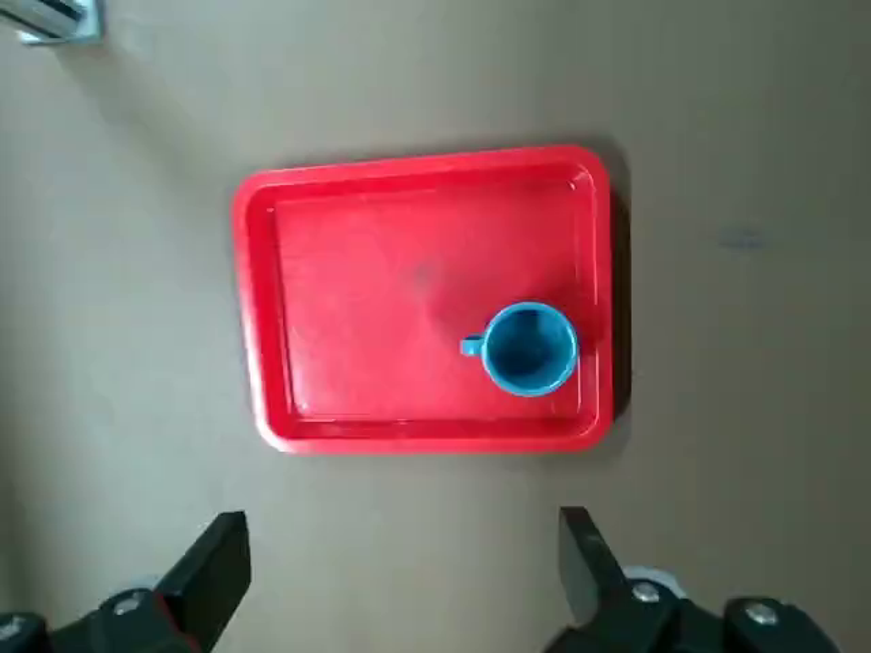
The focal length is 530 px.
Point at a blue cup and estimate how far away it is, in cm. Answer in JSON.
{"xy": [531, 350], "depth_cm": 48.8}
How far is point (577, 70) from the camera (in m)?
0.451
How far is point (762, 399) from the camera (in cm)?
47.4
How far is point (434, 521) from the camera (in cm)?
53.2
